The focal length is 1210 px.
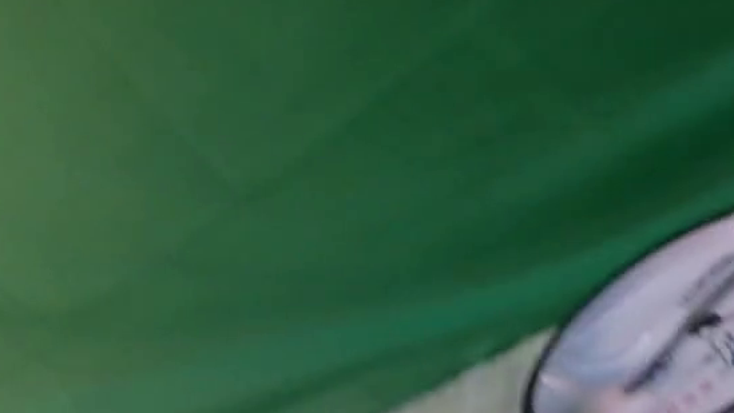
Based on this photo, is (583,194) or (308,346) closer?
(583,194)

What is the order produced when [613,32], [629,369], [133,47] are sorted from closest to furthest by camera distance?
[629,369] → [613,32] → [133,47]

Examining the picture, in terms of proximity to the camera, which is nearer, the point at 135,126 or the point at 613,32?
the point at 613,32

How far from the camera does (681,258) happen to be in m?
0.650

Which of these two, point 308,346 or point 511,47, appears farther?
point 308,346

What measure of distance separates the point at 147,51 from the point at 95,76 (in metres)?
0.036

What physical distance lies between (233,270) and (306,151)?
0.312 feet

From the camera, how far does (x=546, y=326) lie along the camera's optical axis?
720 millimetres

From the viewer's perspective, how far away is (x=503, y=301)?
72.6 cm

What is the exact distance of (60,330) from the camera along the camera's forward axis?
812 mm

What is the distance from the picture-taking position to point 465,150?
0.705 metres

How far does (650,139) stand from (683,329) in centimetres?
12.5

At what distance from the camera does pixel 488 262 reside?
72.7 centimetres

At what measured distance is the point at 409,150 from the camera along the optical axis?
0.713 metres

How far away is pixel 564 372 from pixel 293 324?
0.207 m

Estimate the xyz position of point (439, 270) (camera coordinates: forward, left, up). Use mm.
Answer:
(737, -43, -39)

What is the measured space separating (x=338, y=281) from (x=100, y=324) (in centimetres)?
15.8

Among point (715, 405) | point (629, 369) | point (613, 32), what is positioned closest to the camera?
point (715, 405)

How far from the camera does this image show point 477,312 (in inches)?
28.83

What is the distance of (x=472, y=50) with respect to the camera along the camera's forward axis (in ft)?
2.234

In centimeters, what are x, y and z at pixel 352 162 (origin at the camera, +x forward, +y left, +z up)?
(72.5, 0.8, 2.6)

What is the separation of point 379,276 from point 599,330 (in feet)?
0.515

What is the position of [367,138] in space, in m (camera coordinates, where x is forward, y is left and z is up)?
(0.716, 0.000, 0.040)
